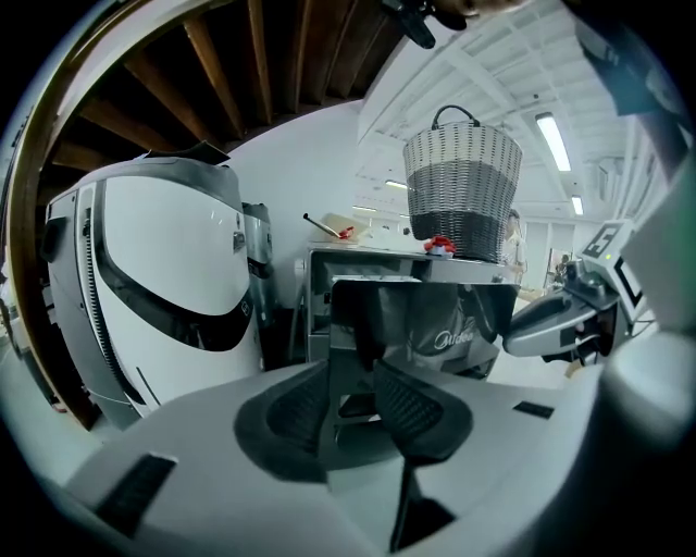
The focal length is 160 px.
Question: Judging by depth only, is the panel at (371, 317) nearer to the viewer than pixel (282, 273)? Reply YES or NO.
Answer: YES

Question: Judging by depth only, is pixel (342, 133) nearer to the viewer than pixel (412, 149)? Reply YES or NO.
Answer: NO

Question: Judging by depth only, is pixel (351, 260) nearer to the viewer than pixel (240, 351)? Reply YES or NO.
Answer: YES

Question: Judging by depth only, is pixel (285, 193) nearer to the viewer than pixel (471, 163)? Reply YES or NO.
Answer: NO

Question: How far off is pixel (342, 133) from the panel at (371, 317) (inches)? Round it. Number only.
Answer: 79

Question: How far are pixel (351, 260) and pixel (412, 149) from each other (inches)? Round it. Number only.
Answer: 21

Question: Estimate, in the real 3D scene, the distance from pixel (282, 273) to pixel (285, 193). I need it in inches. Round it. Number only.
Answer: 31

